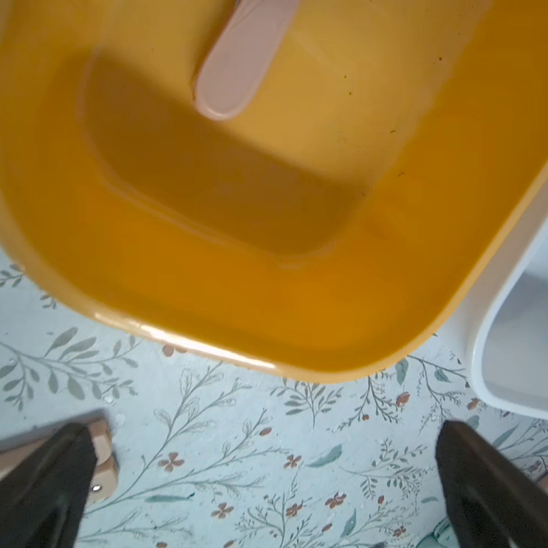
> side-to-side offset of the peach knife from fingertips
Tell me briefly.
Close to 0.004m to the left.
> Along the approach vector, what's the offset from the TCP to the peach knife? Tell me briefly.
Roughly 0.088m.
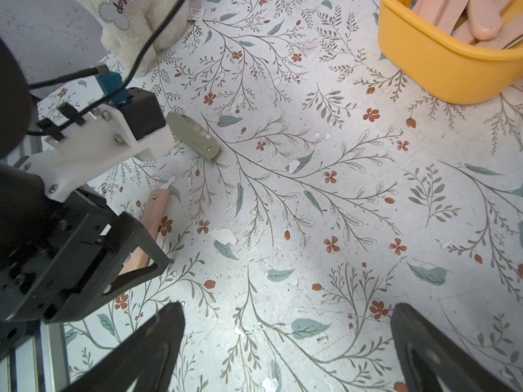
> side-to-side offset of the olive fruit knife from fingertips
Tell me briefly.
Close to 0.116m to the left.
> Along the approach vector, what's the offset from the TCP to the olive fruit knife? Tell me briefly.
Roughly 0.203m.
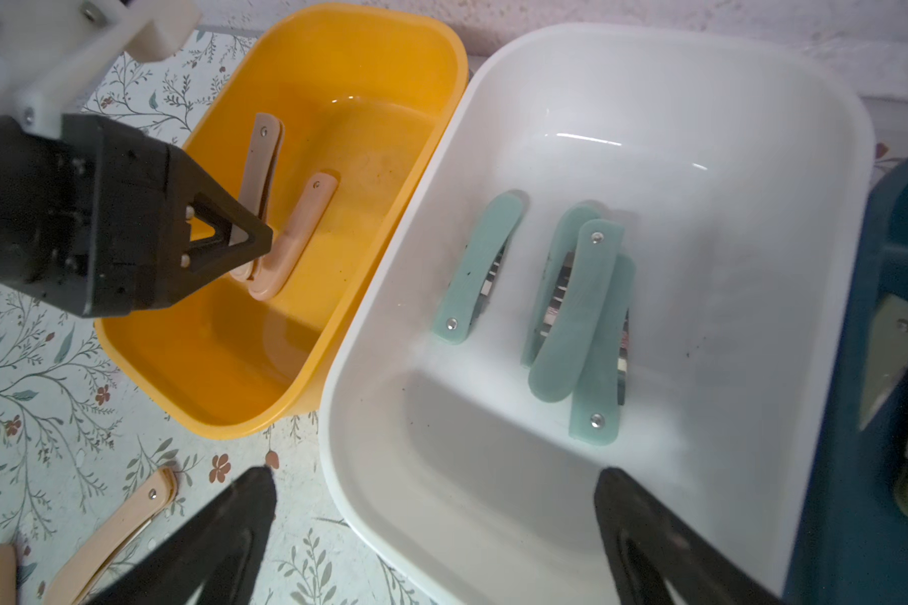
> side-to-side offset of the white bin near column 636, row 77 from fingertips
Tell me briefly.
Close to 0.108m to the right.
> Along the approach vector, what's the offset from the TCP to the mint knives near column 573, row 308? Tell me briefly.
Roughly 0.097m.
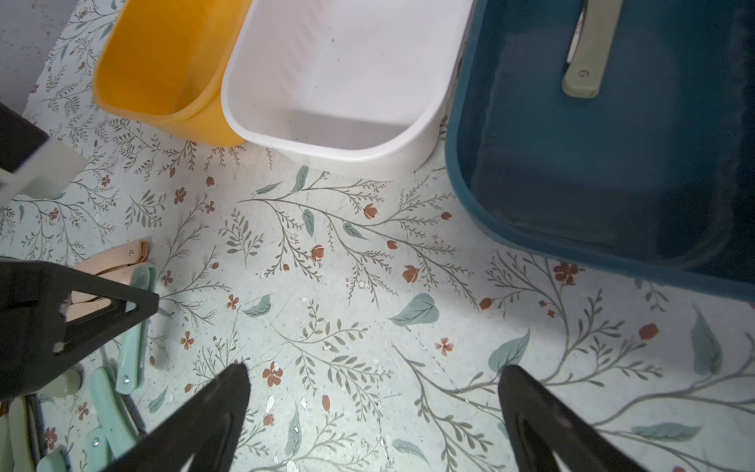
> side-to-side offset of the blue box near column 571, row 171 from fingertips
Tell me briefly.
Close to 0.129m to the right.
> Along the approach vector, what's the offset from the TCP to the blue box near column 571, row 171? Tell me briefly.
Roughly 0.110m.
